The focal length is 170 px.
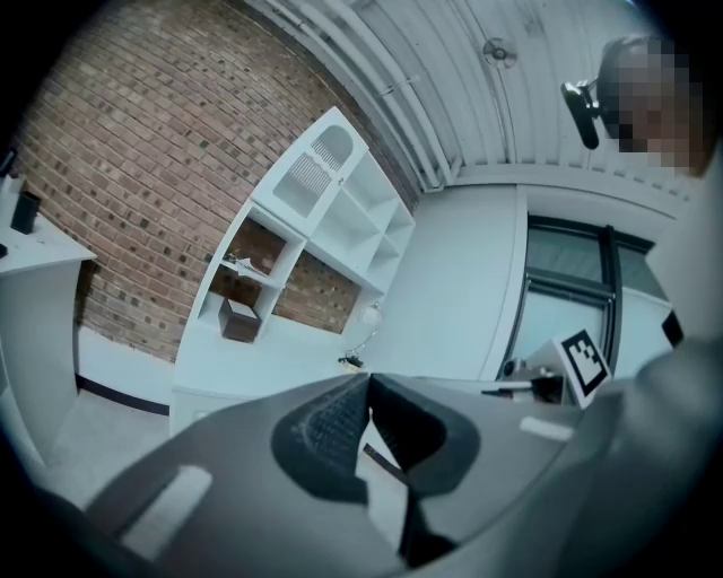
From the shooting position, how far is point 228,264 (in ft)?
1.727

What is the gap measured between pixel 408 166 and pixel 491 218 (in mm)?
945

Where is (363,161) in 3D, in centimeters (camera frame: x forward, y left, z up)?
(88.3, 0.8, 76.7)

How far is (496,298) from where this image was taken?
3.286ft

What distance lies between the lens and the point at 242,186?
2.272 feet

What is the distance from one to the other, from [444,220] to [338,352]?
146.0 centimetres

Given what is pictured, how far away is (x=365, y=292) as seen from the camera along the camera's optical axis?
1353mm

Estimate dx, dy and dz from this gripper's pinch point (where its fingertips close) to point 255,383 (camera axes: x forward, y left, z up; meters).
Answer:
(0.289, 0.317, -0.215)

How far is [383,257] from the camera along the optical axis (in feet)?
4.264

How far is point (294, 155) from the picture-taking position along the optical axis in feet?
1.857

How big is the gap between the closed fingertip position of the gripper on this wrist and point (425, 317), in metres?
1.193

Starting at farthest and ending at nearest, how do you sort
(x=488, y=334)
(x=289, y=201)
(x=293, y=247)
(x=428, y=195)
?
(x=428, y=195), (x=488, y=334), (x=293, y=247), (x=289, y=201)

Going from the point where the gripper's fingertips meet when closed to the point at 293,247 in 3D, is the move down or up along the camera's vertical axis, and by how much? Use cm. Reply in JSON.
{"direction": "up", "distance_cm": 25.4}

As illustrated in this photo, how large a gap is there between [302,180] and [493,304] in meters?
1.335

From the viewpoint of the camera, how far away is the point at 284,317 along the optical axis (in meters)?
1.031

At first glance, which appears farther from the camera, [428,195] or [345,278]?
[428,195]

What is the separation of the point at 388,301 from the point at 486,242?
953 mm

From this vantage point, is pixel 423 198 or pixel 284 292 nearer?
pixel 284 292

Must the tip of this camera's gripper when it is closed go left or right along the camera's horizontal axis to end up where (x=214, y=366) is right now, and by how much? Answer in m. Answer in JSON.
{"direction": "left", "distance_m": 0.418}

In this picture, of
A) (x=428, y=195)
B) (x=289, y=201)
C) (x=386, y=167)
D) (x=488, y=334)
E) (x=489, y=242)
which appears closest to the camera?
(x=289, y=201)

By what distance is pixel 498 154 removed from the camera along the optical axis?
1156 mm

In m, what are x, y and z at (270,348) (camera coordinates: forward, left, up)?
(0.644, 0.396, -0.250)

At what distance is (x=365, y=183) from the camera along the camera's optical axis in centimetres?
104.9

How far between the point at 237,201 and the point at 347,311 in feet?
3.533

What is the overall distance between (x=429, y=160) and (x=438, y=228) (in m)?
0.696

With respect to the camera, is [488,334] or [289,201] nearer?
[289,201]

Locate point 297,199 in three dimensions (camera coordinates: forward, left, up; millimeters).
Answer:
(647, 284, 384)
